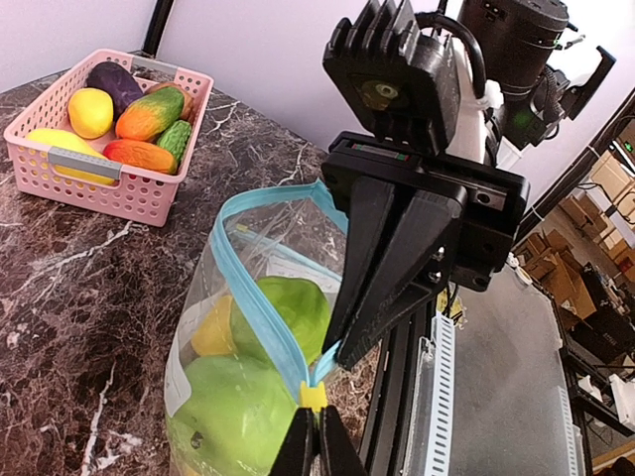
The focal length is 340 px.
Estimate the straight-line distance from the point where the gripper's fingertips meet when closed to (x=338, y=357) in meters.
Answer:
0.040

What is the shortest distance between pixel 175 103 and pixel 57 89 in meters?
0.167

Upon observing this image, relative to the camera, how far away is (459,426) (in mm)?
363

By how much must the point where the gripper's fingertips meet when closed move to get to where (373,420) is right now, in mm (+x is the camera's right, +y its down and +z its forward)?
(66, 140, 232)

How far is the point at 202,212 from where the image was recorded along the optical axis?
41.6 centimetres

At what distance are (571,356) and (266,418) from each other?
0.797 meters

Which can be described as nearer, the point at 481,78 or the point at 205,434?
the point at 481,78

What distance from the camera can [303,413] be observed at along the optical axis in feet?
0.277

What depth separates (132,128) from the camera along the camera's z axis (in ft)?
1.232

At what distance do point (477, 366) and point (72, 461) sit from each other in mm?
521

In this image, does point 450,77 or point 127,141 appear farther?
point 127,141

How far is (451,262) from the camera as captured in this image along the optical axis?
0.157 m

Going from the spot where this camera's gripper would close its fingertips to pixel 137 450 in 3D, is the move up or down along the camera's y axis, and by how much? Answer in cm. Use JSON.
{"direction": "down", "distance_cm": 11.2}

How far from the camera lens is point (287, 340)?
12.2cm

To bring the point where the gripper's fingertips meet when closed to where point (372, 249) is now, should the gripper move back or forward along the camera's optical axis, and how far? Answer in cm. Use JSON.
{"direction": "forward", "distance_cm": 4.5}

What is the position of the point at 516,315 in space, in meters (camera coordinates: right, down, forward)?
(0.440, 0.162, 0.619)

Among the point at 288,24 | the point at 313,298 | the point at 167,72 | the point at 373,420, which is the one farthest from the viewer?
the point at 288,24

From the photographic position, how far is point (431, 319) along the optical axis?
0.480 m

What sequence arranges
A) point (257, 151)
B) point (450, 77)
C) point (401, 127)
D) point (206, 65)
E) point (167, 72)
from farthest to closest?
point (206, 65), point (257, 151), point (167, 72), point (401, 127), point (450, 77)

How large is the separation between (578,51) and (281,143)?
1.694ft

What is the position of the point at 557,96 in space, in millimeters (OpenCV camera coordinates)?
(189, -109, 195)

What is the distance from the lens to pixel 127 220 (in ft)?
1.149

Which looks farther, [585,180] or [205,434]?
[585,180]

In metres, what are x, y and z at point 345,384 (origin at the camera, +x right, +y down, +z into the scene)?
(0.039, 0.155, 0.342)

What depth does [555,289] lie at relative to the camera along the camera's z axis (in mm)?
2626

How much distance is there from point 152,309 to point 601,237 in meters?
5.887

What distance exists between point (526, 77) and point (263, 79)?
66.5cm
